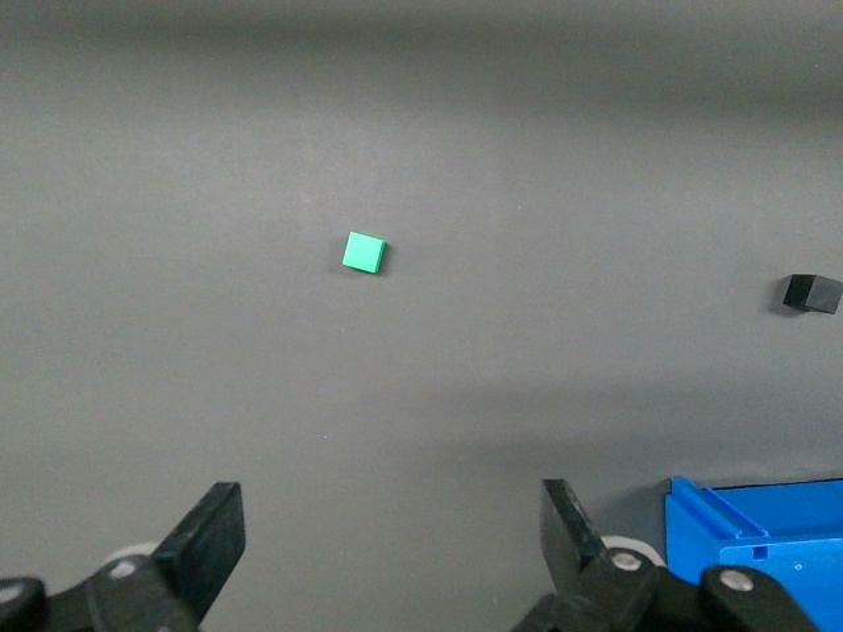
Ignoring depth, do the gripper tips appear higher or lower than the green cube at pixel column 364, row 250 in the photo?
The gripper tips are lower in the photo.
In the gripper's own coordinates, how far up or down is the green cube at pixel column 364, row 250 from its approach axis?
Move the gripper 104 mm up.
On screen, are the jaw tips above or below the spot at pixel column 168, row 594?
In the photo, the jaw tips are above the spot at pixel column 168, row 594.
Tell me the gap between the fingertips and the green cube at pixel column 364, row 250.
Estimated at 401 mm.
